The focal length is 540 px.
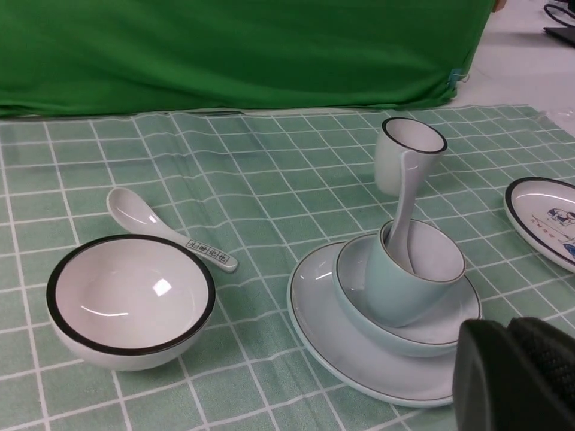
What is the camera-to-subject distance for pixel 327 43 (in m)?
0.741

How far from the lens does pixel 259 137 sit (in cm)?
67.6

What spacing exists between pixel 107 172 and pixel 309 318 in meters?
0.261

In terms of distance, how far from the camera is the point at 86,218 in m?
0.498

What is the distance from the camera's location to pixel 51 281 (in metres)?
0.369

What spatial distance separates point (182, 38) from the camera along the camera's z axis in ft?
2.101

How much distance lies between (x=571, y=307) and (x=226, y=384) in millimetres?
383

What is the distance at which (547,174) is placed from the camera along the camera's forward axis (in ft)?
2.589

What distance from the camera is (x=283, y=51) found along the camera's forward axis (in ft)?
2.334

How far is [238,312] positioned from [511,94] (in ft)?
2.577

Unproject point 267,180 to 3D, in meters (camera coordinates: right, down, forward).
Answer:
(-0.023, -0.040, 0.611)

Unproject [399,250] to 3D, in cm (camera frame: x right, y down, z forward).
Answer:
(9.3, 2.9, 44.9)

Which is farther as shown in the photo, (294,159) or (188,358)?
(294,159)

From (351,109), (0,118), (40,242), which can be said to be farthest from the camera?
(351,109)

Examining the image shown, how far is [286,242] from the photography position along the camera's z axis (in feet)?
1.760

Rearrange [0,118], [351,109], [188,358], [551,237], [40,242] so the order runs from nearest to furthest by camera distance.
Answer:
[188,358]
[40,242]
[0,118]
[551,237]
[351,109]

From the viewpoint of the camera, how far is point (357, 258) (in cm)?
48.4

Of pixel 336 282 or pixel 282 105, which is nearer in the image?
pixel 336 282

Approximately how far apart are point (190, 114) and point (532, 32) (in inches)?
43.24

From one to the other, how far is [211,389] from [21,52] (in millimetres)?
410

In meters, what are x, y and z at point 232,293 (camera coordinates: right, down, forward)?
(-0.048, 0.068, 0.467)

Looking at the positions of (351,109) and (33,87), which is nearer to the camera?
(33,87)

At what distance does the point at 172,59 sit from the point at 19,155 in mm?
210
